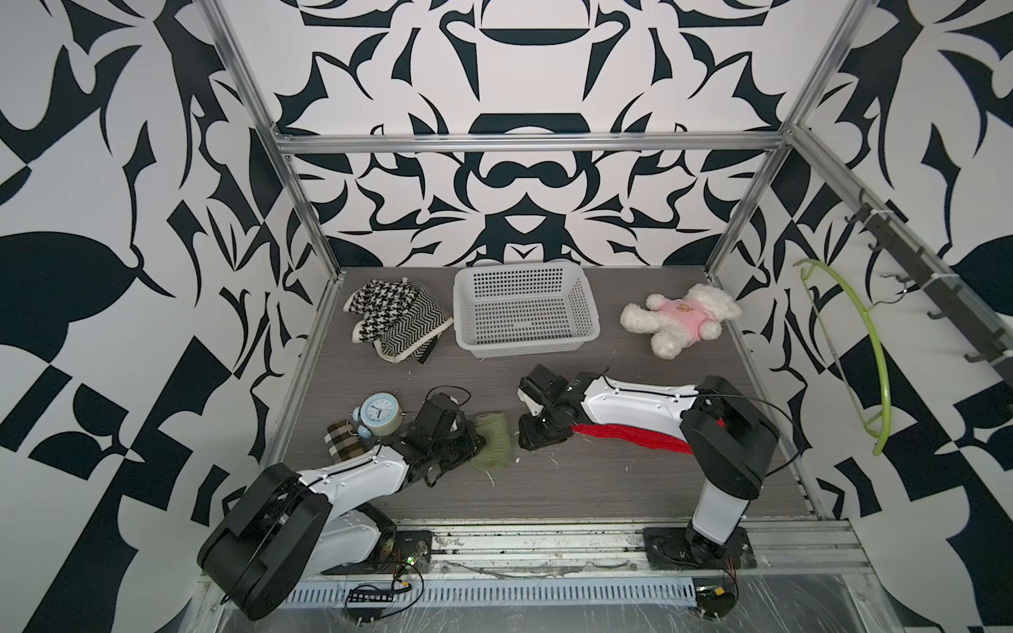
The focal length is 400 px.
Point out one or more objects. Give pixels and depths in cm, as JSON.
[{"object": "white slotted cable duct", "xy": [332, 594], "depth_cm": 71.4}, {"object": "black white houndstooth scarf", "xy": [400, 318], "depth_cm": 96.7}, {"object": "white plastic basket", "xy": [502, 308], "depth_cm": 112.0}, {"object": "white teddy bear pink shirt", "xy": [674, 324], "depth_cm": 100.6}, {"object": "green clothes hanger", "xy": [868, 424], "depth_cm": 68.6}]
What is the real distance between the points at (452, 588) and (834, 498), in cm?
78.6
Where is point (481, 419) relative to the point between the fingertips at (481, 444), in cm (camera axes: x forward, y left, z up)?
-1.9, 0.0, 6.1
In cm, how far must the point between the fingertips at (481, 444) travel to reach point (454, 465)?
10.0
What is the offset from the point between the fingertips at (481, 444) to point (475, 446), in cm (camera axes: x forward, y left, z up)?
-10.5, 0.6, 3.4
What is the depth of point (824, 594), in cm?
71.7
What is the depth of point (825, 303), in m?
0.839
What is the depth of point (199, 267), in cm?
73.3
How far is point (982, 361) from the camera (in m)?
0.536
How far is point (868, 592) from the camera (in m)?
0.723
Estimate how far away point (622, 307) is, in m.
1.021
